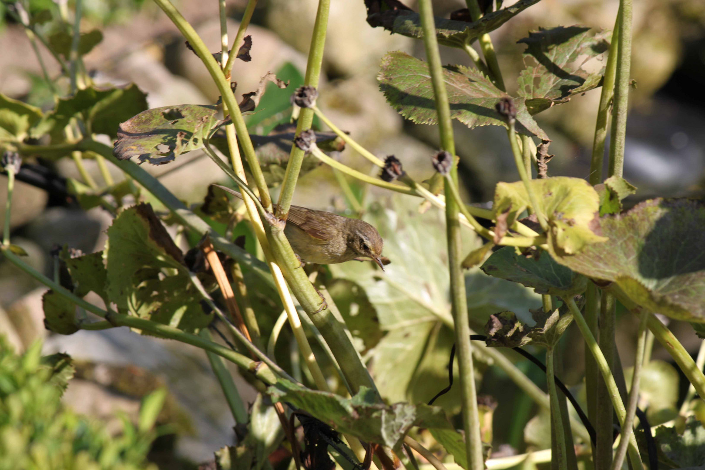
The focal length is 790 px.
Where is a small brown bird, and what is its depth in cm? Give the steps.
Pixel: (329, 235)
Edge pixels: (213, 185), (381, 252)
Apparent size = sqrt((381 - 213)^2 + (252 - 185)^2) = 181 px
Real size ≈ 12.0 cm
Depth = focal length * real size / apparent size = 790 * 12.0 / 181 = 52.4 cm
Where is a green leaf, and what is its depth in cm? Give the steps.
Pixel: (419, 299)
Edge pixels: (415, 204), (426, 399)
Apparent size = sqrt((426 - 415)^2 + (399 - 204)^2) = 195 px
Real size ≈ 11.0 cm
Depth = focal length * real size / apparent size = 790 * 11.0 / 195 = 44.6 cm
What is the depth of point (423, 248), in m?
0.468
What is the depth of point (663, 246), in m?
0.276
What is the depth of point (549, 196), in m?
0.271
